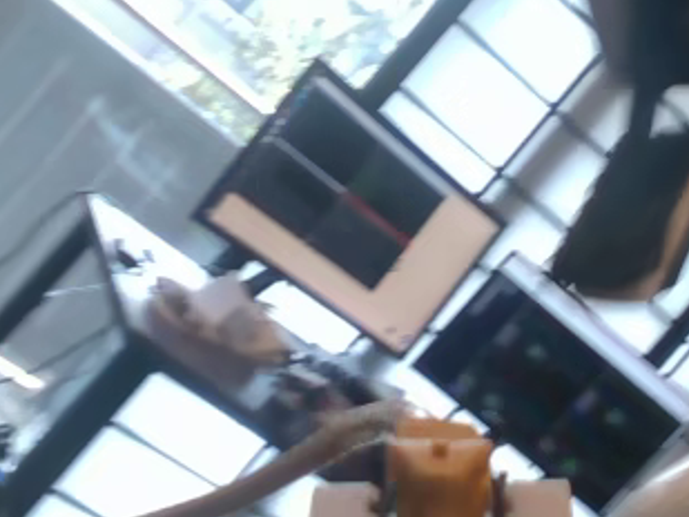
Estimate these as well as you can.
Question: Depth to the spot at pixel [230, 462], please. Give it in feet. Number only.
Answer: 9.1

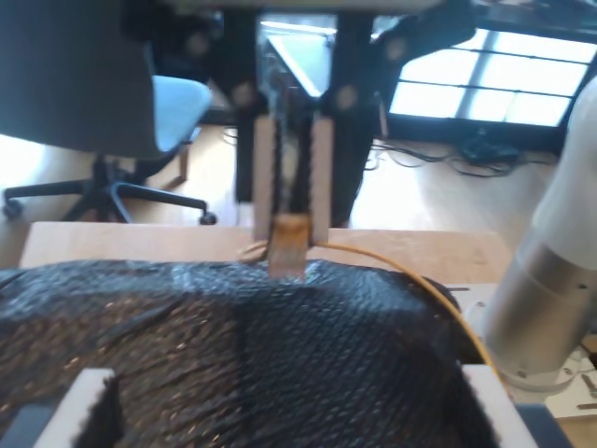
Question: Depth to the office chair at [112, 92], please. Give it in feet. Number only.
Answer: 3.8

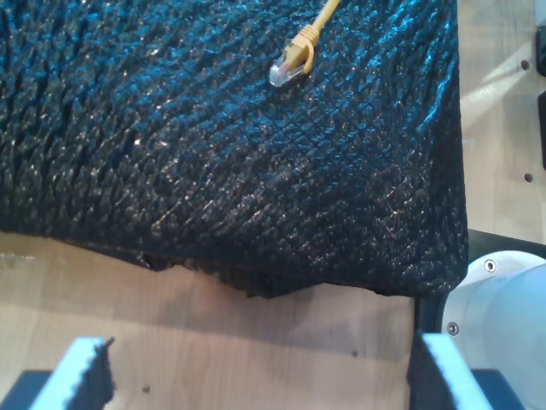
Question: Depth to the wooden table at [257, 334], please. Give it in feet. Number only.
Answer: 1.1

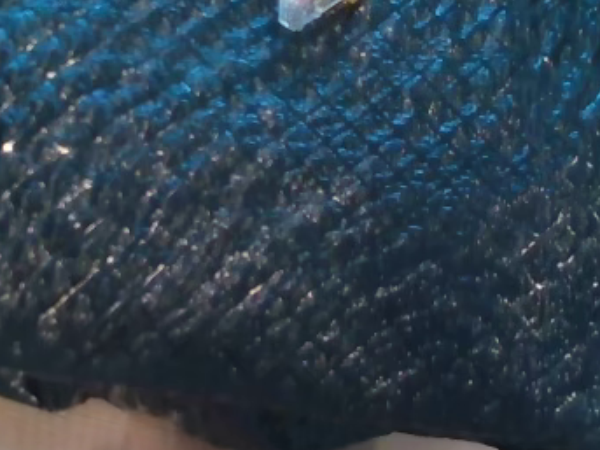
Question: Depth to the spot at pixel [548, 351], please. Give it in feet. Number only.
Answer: 0.8

